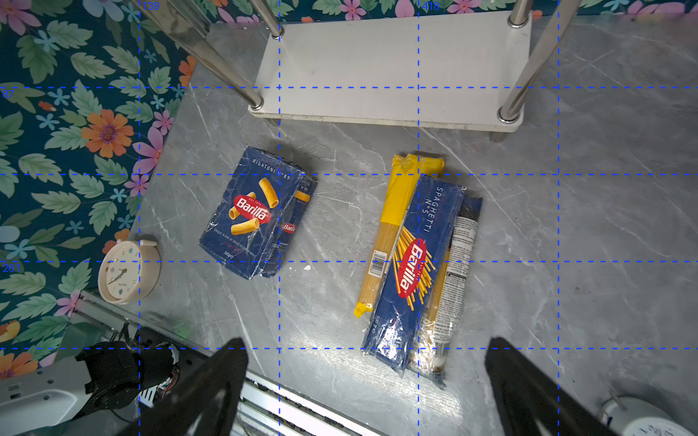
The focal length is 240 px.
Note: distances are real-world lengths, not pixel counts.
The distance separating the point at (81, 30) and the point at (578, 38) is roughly 38.9 inches.
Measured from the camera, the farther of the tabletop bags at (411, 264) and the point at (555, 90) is the point at (555, 90).
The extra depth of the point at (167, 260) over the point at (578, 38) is 4.5 inches.
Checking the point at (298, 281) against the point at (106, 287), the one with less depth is the point at (298, 281).
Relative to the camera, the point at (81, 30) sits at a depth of 20.4 inches.
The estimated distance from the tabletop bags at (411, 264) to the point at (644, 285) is 12.6 inches.
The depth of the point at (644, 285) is 13.3 inches.
